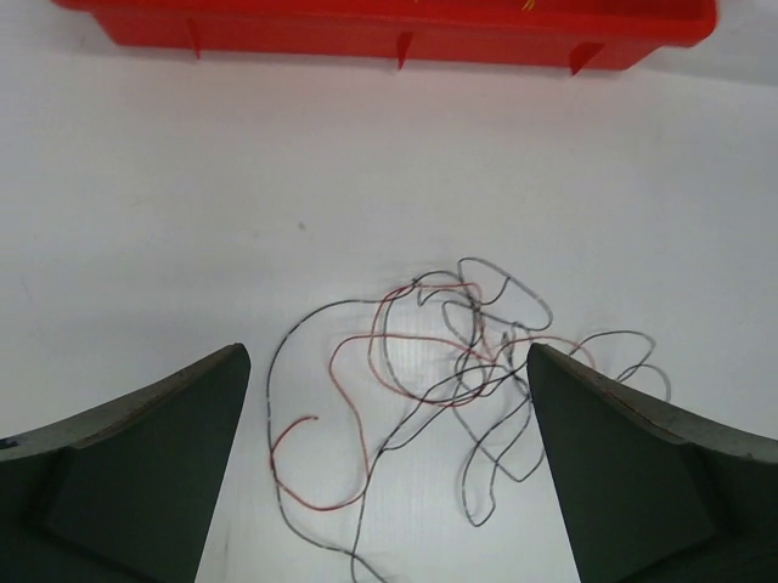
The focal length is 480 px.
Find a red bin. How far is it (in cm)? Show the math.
Pixel: (576, 35)
Opposite edges: (111, 36), (705, 36)
Span in pixels = 705 - 111 = 594 px
Physical span ~ 41.3 cm
Depth = focal length * physical span / span in pixels = 480 * 41.3 / 594 = 33.4 cm
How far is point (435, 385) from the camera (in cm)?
36.2
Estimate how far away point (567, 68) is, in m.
0.388
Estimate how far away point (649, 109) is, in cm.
39.8
